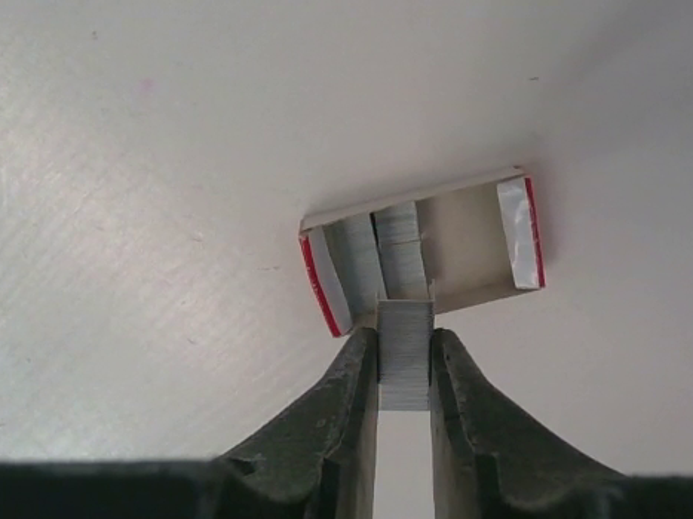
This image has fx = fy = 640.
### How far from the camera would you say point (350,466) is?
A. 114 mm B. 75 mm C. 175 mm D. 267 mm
B.

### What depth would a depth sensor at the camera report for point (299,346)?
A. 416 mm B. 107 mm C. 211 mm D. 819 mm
C.

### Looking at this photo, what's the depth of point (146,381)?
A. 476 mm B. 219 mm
B.

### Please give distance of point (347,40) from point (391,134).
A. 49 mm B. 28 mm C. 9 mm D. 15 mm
B.

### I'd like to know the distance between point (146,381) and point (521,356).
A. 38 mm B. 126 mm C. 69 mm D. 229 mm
B.

